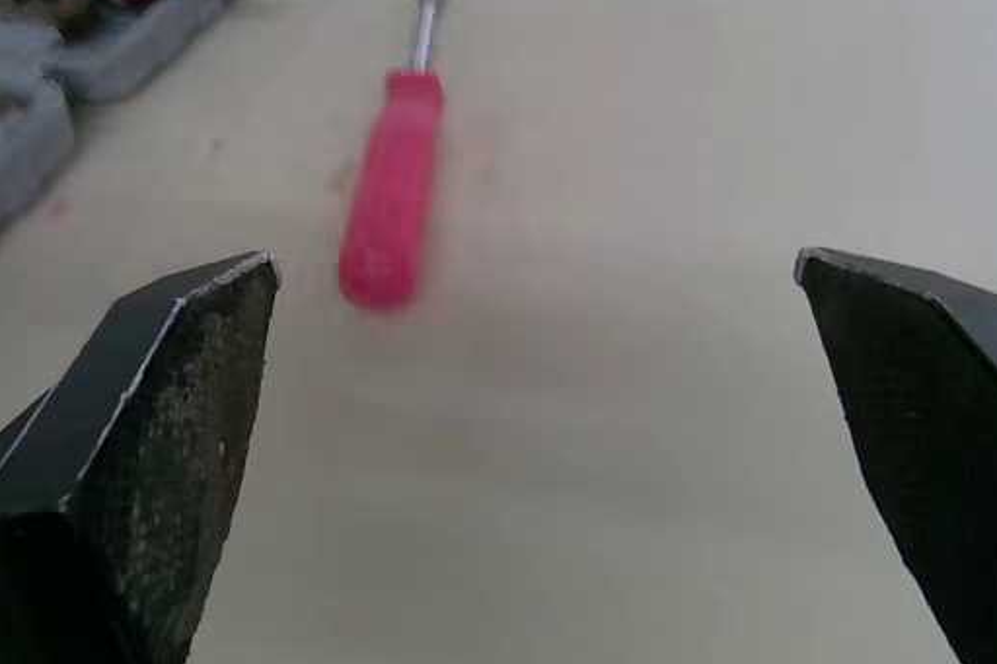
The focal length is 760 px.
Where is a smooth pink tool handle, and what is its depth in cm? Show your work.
Pixel: (378, 261)
Edges: (358, 183), (431, 195)
Size in pixels = sqrt((431 - 358)^2 + (195 - 183)^2) = 74 px
Physical size: about 2.1 cm
Depth = focal length * physical size / size in pixels = 760 * 2.1 / 74 = 21.6 cm
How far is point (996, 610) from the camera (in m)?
0.065
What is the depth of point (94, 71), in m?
0.243
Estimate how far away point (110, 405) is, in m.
0.061
